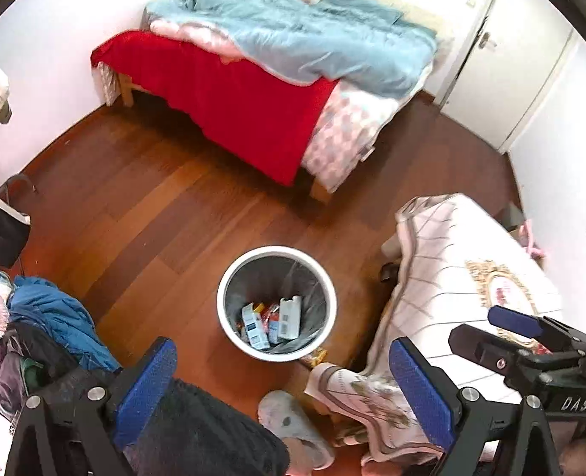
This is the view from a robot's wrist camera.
Given 0.37 meters, is the spot at pixel (229, 271) nearer the camera than that? (Y/N)

N

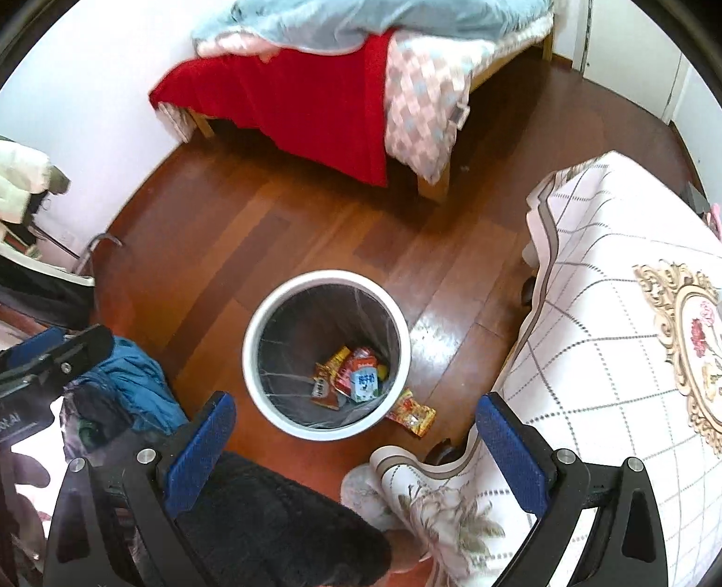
Given 0.3 meters, is the spot at pixel (313, 360) nearer the camera than that? (Y/N)

N

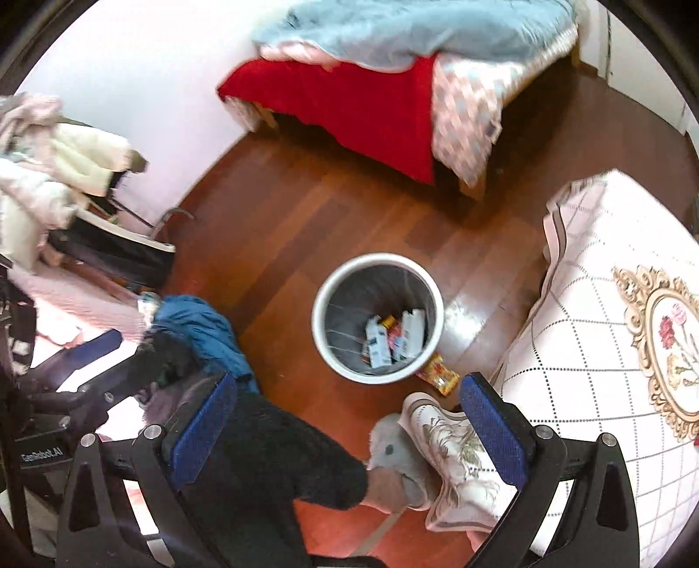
Given 0.12 meters, is the spot at pixel (212, 390) nearer the camera than that? (Y/N)

Y

